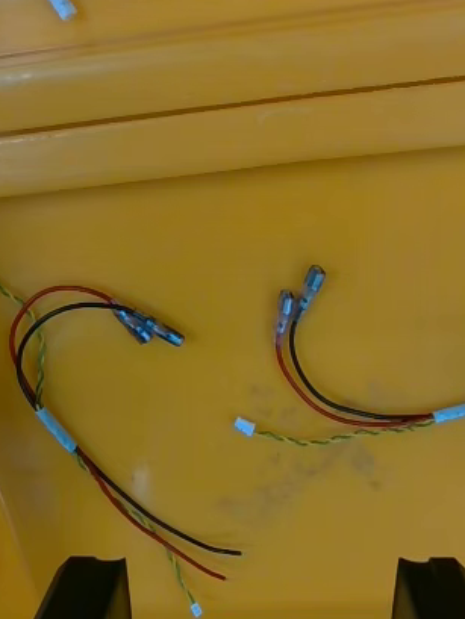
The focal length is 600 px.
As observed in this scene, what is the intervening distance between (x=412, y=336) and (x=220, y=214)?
89mm

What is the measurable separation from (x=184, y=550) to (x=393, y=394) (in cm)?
12.8

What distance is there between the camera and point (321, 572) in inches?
11.35

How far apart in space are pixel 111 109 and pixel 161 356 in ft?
0.40

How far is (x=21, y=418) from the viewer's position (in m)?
0.27

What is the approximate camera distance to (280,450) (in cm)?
26.1

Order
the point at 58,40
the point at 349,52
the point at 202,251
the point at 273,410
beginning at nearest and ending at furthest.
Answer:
the point at 349,52, the point at 58,40, the point at 202,251, the point at 273,410

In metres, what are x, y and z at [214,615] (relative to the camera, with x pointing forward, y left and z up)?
(0.307, 0.009, -0.154)

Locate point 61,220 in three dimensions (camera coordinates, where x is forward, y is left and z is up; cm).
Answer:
(22.5, 6.4, 3.3)

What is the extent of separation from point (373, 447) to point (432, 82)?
0.541ft

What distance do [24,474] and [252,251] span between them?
0.495 feet

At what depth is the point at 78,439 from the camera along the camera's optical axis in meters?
0.27

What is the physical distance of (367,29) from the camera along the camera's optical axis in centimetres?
13.2

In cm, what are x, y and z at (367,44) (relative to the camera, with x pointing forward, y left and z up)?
(13.3, -3.1, 6.1)

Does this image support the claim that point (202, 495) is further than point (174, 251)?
Yes

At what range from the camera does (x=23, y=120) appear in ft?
0.49

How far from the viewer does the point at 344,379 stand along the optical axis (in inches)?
9.56

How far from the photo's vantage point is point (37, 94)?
14.6 cm

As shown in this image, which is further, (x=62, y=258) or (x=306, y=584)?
(x=306, y=584)

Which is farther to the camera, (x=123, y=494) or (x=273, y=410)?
(x=123, y=494)

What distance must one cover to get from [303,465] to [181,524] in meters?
0.07

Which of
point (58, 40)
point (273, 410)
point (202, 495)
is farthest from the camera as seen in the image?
point (202, 495)

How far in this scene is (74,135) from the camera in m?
0.15
